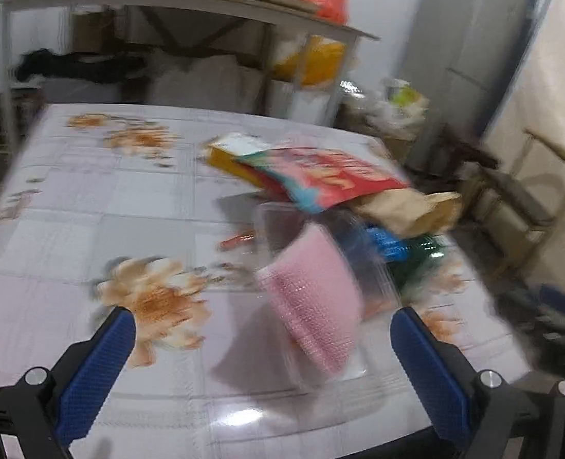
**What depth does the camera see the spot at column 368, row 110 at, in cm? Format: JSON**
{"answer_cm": 165.0}

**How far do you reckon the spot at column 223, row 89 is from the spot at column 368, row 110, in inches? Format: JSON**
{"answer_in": 32.3}

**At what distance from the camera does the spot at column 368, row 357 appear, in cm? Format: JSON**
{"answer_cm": 26.0}

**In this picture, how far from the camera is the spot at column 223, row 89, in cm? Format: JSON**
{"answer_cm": 133.5}

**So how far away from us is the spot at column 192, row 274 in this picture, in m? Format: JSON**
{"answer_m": 0.281}

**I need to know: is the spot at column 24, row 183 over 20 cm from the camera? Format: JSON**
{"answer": true}

